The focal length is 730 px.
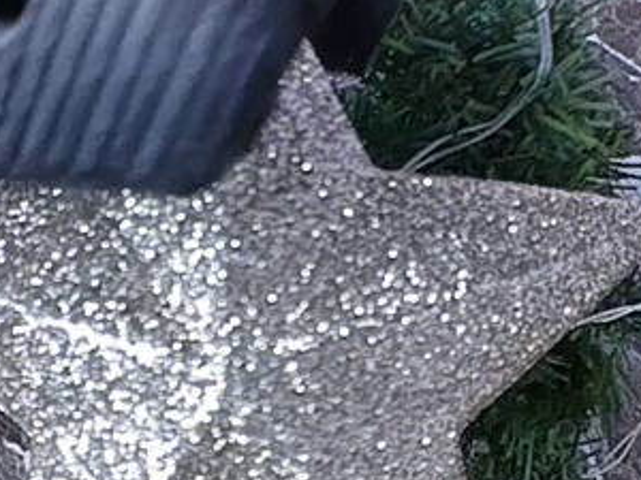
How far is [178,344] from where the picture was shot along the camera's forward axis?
77mm

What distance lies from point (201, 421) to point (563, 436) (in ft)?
0.48

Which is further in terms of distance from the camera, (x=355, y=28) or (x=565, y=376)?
(x=565, y=376)

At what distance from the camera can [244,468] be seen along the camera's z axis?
0.253ft

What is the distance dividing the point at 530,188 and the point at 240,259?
3.5 centimetres

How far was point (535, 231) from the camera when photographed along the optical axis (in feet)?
0.27

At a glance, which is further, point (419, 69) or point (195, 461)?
point (419, 69)

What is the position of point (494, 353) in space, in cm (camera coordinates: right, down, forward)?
(2.0, 1.3, 8.2)

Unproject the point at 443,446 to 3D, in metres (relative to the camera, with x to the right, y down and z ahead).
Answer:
(0.015, 0.024, 0.082)

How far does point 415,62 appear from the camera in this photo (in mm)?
159

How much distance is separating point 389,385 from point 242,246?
0.074 ft

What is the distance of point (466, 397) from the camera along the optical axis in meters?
0.08

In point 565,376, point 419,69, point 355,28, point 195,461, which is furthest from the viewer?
point 565,376

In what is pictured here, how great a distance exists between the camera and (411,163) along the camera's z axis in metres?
0.16

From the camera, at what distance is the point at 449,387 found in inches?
3.21

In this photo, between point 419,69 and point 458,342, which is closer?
point 458,342

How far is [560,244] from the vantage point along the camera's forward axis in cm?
8.3

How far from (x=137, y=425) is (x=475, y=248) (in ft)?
0.14

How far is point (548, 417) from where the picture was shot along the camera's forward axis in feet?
0.62

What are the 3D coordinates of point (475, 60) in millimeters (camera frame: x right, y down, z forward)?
(35, -40, 158)

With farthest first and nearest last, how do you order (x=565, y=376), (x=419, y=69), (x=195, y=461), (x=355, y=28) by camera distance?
1. (x=565, y=376)
2. (x=419, y=69)
3. (x=355, y=28)
4. (x=195, y=461)

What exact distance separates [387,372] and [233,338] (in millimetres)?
18
